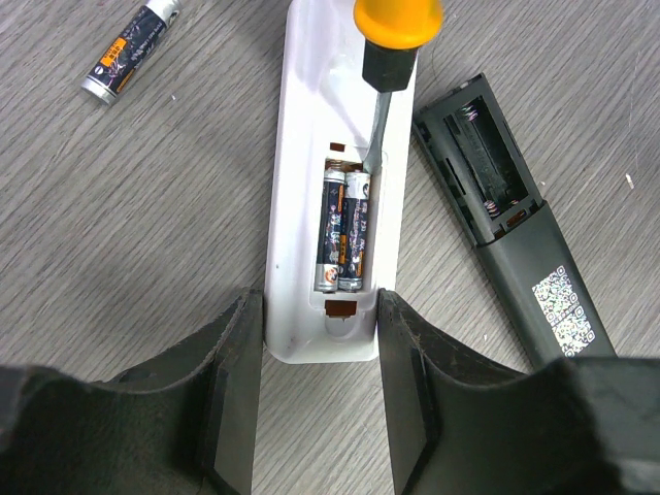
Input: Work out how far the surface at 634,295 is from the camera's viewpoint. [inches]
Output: About 8.3 inches
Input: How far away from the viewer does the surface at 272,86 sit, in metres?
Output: About 0.150 metres
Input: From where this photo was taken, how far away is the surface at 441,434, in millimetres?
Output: About 69 millimetres
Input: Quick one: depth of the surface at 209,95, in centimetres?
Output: About 14.4 centimetres
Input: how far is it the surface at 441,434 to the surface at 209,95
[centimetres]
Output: About 13.1 centimetres
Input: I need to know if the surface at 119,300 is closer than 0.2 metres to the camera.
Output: Yes
